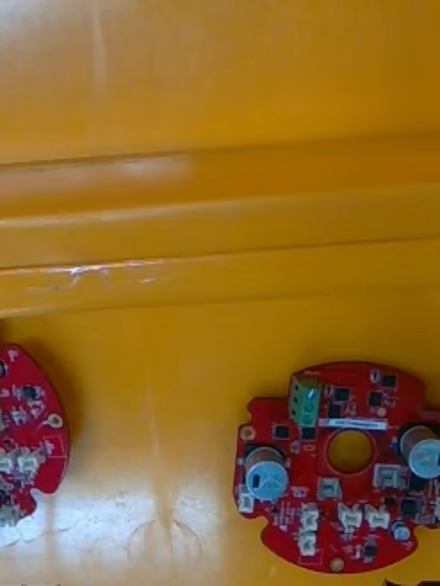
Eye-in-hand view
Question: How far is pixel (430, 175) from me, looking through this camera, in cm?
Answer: 19.8 cm

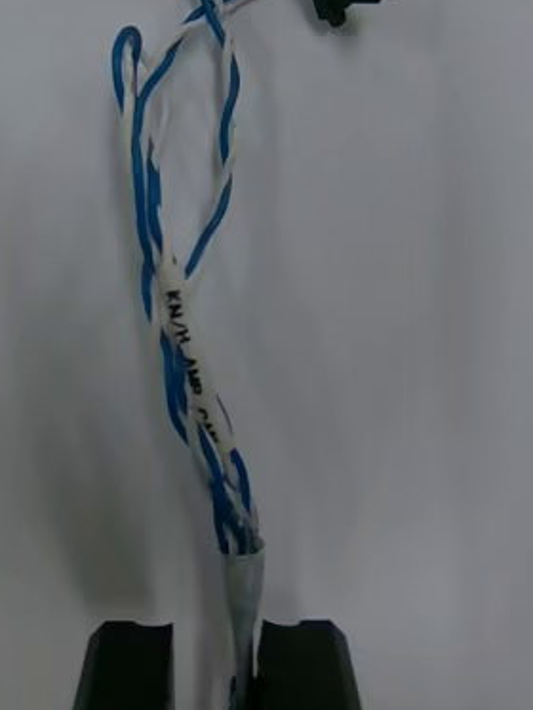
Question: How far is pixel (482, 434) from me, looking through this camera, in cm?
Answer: 11.3 cm

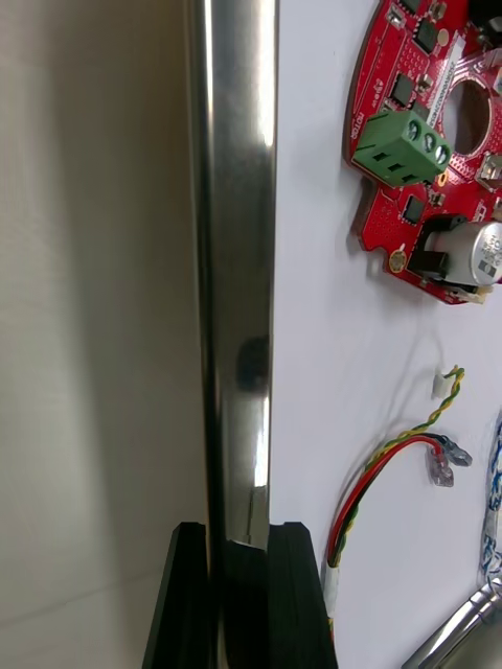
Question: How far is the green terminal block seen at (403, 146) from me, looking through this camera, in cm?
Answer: 11.8 cm

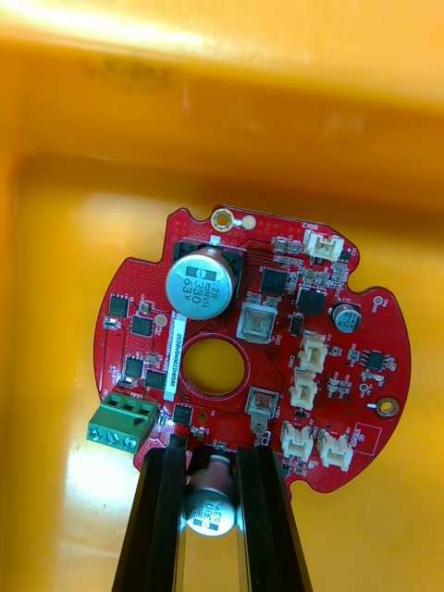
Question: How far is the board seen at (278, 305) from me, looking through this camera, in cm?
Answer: 10.7 cm

